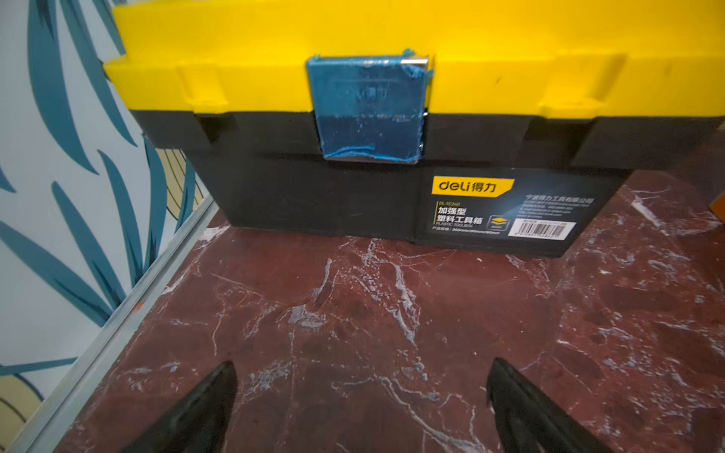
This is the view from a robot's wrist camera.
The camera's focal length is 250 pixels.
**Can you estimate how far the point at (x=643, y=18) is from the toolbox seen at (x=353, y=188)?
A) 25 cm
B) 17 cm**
B

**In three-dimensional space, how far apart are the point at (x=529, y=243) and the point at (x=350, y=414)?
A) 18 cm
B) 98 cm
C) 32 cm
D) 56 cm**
A

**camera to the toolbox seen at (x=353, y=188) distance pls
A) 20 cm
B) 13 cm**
A

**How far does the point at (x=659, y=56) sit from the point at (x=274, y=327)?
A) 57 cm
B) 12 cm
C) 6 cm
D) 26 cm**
D

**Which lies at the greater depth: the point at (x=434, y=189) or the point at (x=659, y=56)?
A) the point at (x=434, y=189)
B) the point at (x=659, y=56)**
A

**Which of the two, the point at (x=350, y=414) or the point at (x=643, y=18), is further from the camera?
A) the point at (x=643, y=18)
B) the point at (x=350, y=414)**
B

